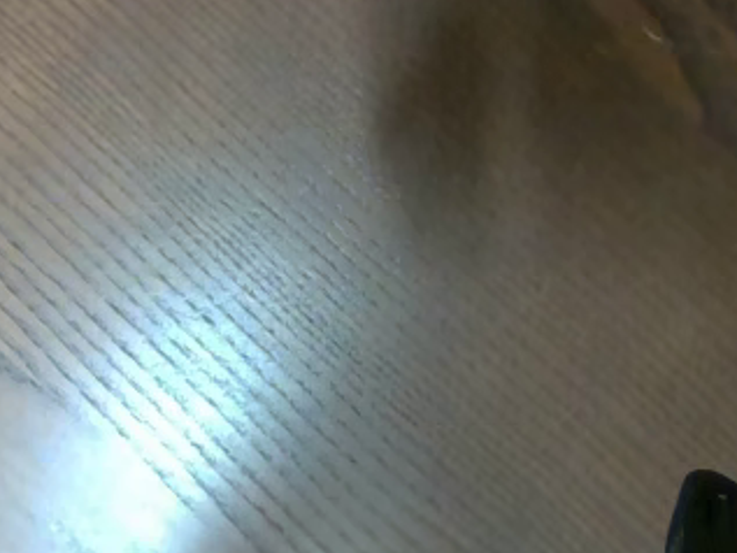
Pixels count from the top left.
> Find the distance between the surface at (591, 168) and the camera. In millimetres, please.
205
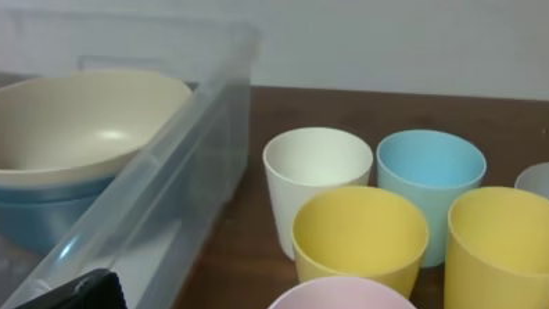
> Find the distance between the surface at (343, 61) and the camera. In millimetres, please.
585
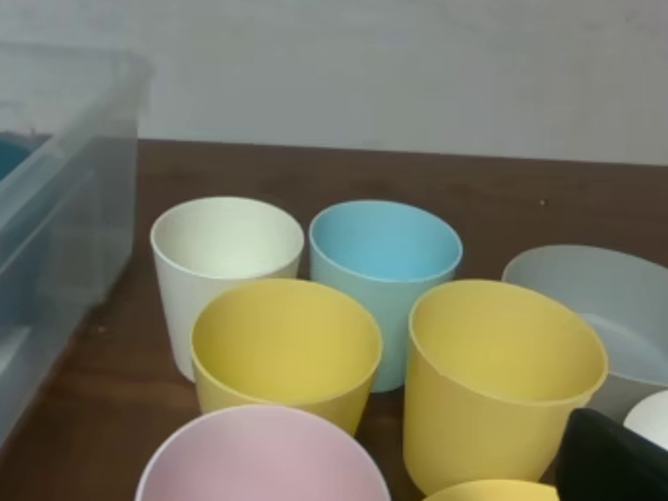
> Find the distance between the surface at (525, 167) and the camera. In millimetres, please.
617
